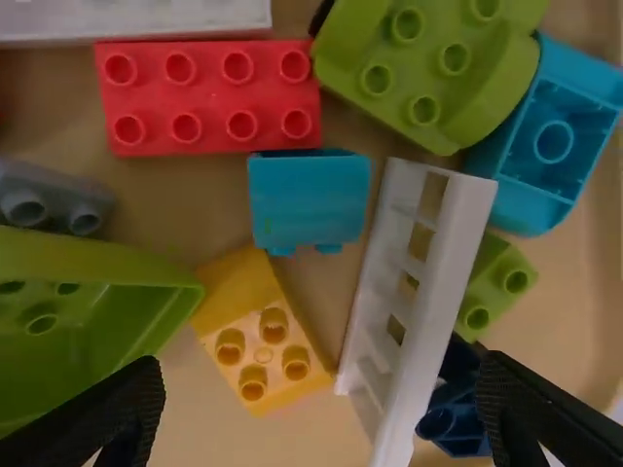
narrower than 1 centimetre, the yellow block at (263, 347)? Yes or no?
No
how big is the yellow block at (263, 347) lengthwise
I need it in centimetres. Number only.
5.8
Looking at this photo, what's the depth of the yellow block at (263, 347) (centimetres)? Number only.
12.9
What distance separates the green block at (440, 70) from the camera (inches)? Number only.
4.2
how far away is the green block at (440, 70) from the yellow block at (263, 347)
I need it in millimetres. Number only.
103
